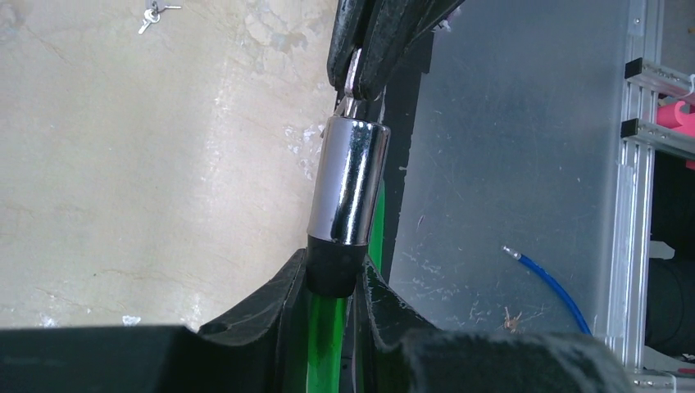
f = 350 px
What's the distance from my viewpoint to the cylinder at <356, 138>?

4.2 in

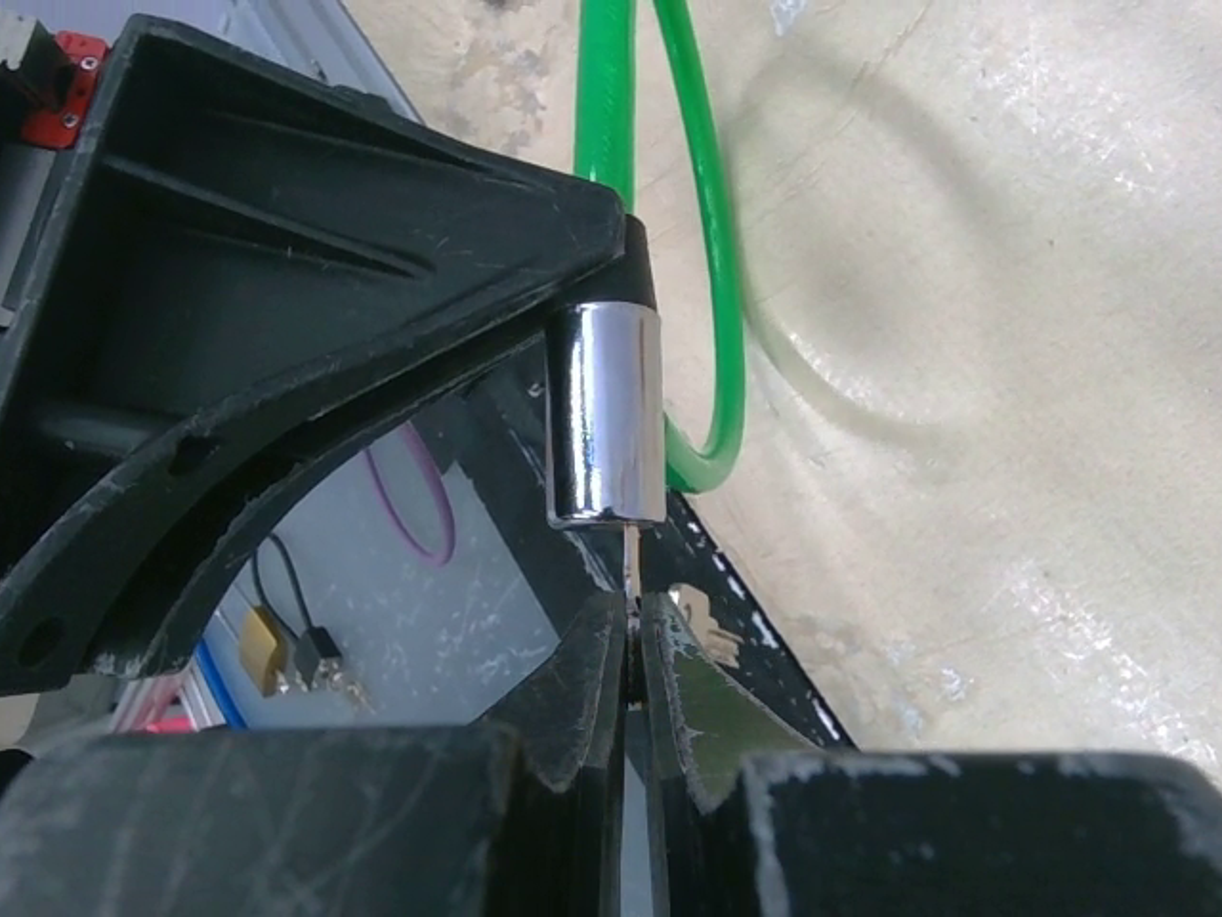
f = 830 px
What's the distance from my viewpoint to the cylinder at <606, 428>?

5.6 in

